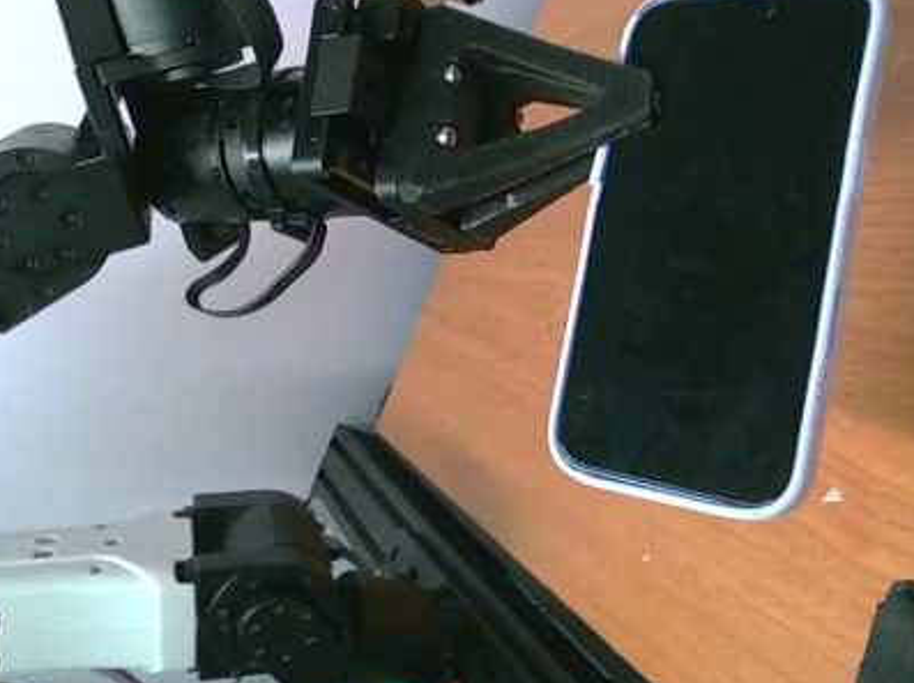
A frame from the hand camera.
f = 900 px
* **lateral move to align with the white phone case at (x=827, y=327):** right 10 centimeters
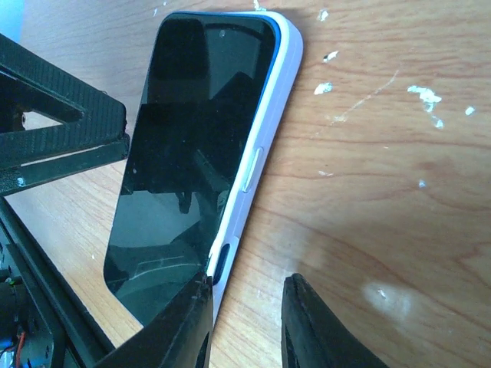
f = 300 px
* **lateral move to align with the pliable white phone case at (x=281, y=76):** right 1 centimeter
